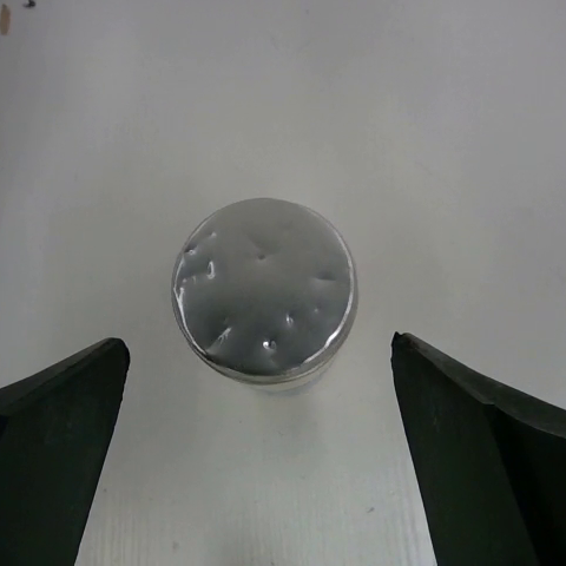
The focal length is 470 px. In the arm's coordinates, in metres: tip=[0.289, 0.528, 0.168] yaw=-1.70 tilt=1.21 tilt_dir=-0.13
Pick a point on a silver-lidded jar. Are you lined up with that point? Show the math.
Silver-lidded jar: at (265, 276)
Going straight down, the gripper lands at: (258, 346)
Offset right in the picture ≈ 0.003 m
Offset up in the picture ≈ 0.017 m
Picture right, in the arm's axes = (cos(yaw), sin(yaw)) = (cos(-1.70), sin(-1.70)) = (-0.129, -0.992)
Picture up, in the arm's axes = (-sin(yaw), cos(yaw)) = (0.992, -0.129)
Move = offset right × picture right + offset up × picture up = 0.003 × (-0.129, -0.992) + 0.017 × (0.992, -0.129) = (0.016, -0.005) m
New position = tip + move = (0.289, 0.528) + (0.016, -0.005) = (0.305, 0.523) m
Length of the move = √(0.016² + (-0.005)²) = 0.017 m
Lined up (within 0.02 m)? 0.017 < 0.02, so yes
